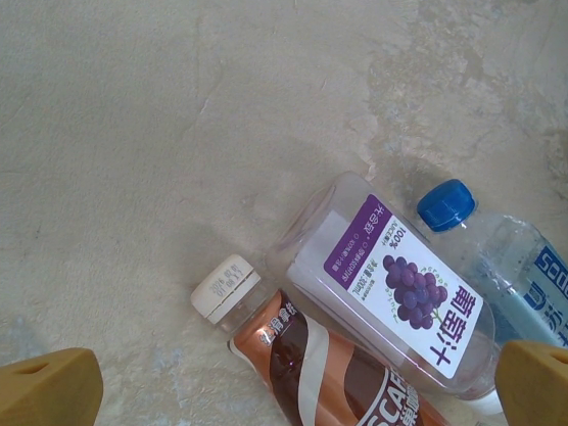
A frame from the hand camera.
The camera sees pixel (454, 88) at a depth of 320mm.
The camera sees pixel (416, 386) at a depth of 205mm.
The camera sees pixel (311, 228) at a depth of 194mm.
